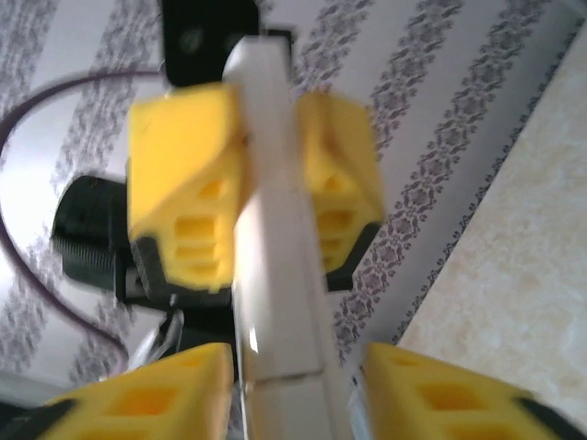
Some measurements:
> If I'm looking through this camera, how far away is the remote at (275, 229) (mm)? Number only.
79
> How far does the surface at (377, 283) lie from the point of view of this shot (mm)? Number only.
689
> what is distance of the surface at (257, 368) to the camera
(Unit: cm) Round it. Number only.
7
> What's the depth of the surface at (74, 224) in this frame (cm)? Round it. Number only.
20
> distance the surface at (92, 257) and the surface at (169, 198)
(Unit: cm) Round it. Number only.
16
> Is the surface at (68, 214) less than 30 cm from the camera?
Yes.
